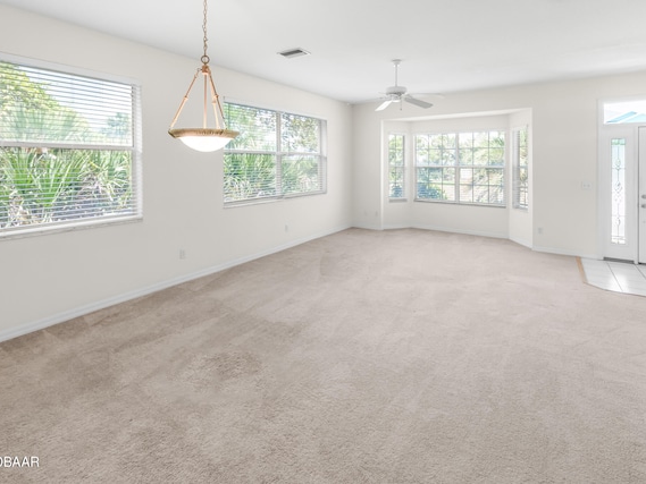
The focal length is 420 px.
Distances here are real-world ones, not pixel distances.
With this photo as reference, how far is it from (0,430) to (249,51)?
4.20m

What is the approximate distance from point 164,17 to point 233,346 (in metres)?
2.92

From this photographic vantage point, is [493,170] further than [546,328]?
Yes

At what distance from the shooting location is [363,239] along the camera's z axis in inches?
312

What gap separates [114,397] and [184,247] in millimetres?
2780

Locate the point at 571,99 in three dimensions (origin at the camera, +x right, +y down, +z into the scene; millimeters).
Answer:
(3724, -2144, 6408)

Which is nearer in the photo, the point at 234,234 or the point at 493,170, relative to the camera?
the point at 234,234

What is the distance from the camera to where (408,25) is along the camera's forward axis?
3.95 meters

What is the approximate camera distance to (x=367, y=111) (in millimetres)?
8773

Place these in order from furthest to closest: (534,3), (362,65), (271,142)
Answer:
1. (271,142)
2. (362,65)
3. (534,3)

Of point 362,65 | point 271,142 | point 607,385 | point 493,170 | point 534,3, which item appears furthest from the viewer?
point 493,170

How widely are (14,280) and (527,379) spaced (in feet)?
13.3

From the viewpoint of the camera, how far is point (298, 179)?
24.6 ft

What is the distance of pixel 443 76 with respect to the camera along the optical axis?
6.15 meters

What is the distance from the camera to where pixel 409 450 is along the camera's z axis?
2066 mm

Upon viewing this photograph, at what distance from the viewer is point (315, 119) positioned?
7917mm

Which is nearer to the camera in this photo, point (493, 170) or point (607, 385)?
point (607, 385)

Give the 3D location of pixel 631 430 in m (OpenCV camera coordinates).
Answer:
(1.62, 0.99, 2.25)

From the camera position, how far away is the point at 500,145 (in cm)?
813

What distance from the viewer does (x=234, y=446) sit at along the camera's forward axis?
209 cm

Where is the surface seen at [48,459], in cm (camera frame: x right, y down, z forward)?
(-132, 104, 197)

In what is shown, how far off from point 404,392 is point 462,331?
1216 mm

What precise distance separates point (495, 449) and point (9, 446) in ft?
7.93
